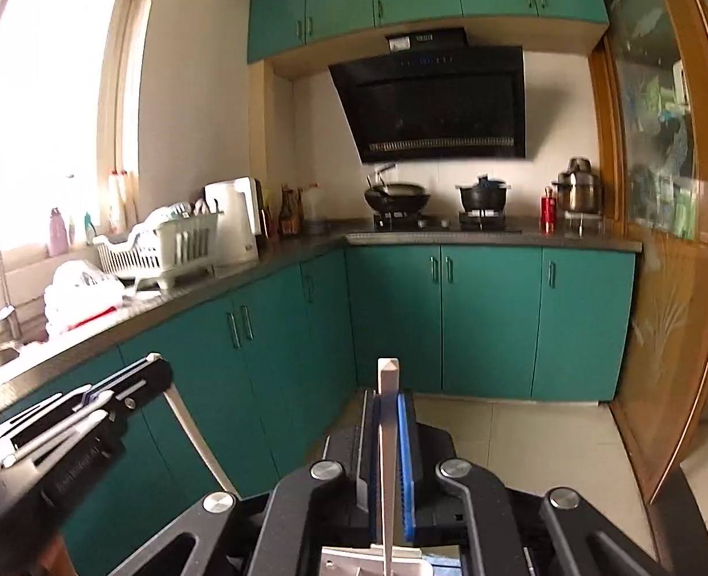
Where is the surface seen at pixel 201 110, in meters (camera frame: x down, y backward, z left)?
(-0.826, -1.382, 0.724)

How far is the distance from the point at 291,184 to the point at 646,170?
1848mm

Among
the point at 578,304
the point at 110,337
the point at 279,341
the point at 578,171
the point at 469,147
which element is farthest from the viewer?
the point at 469,147

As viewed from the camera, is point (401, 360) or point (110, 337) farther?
point (401, 360)

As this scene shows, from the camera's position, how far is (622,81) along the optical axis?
3.486 ft

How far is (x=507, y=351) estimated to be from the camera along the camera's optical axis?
1.420m

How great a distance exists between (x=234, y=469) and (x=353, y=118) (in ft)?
5.487

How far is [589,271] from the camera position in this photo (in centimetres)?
120.2

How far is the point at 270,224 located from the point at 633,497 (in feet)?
6.450

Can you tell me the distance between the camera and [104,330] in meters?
0.539

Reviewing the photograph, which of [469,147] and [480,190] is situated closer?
[480,190]

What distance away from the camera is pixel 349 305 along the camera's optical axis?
64.38 inches

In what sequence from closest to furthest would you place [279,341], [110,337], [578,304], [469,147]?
[110,337] → [279,341] → [578,304] → [469,147]

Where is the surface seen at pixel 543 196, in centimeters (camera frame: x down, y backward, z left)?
(-49.9, -161.4, -97.4)

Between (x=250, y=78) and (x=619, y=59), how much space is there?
1871 mm

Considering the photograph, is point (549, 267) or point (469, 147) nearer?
point (549, 267)

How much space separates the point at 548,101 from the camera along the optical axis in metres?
1.509

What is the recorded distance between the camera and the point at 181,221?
2.642ft

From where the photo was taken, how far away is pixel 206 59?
52.41 inches

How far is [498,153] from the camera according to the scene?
1629mm

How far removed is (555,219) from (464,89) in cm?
80.5

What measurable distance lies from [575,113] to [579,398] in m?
1.496

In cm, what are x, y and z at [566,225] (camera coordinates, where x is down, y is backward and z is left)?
(-34.0, -155.5, -107.8)
